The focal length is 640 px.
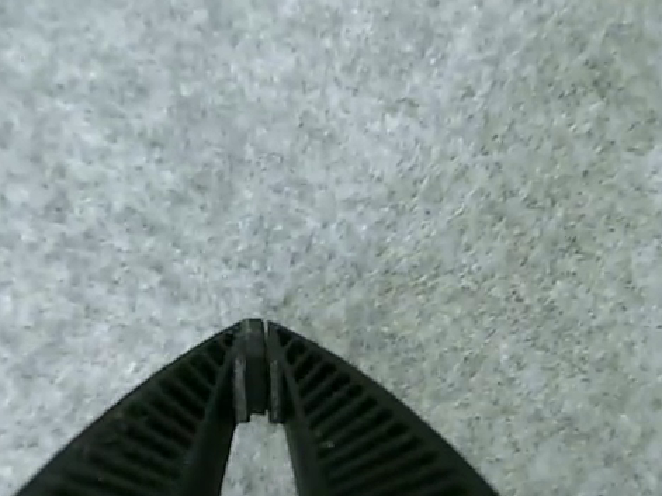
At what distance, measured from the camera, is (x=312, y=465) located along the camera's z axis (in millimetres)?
90

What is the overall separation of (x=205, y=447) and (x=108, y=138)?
0.193 ft

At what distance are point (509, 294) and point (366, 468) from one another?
68 mm

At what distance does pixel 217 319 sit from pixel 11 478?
5.2cm

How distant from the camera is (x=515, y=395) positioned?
0.488 feet

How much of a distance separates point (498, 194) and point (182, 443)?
3.25 inches

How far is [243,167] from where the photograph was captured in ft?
0.41

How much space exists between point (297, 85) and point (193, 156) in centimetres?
2.4

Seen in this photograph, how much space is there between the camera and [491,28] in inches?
5.12

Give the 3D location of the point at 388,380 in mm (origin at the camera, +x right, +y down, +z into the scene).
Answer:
(12, 29, 141)

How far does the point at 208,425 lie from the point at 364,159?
0.06 metres

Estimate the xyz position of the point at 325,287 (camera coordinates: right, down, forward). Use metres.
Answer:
(-0.001, 0.008, 0.133)

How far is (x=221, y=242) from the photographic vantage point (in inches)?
4.94

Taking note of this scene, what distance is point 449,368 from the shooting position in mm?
144

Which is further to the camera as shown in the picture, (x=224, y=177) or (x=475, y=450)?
(x=475, y=450)

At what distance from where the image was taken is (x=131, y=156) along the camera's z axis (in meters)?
0.12

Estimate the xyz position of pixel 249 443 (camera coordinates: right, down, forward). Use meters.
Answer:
(-0.017, 0.041, 0.136)

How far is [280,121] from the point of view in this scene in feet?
0.41

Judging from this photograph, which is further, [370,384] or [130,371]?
[130,371]

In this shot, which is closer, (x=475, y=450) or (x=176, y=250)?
(x=176, y=250)

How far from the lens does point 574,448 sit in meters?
0.15
